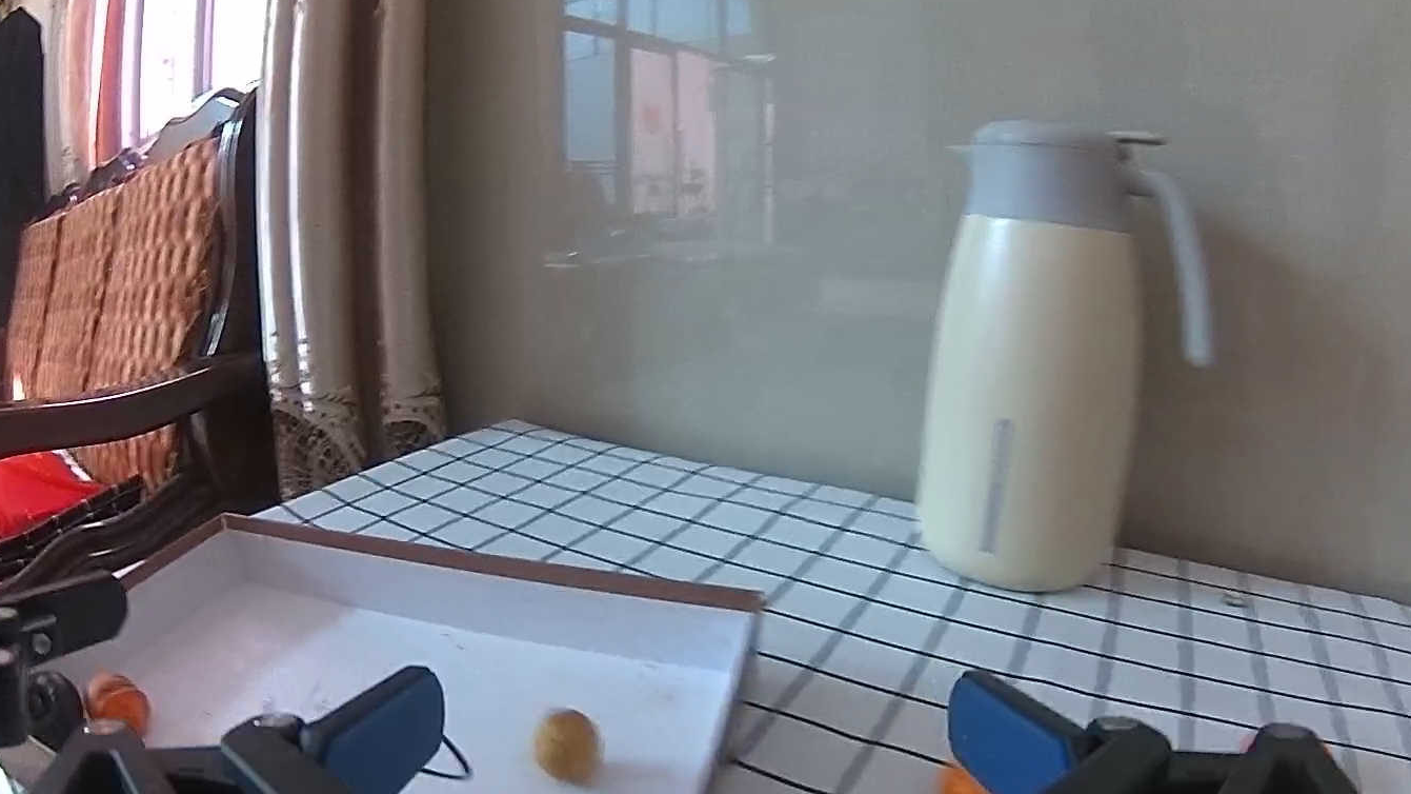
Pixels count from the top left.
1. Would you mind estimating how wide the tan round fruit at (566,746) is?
About 2.8cm.
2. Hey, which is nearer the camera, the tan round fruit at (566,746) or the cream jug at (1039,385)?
The tan round fruit.
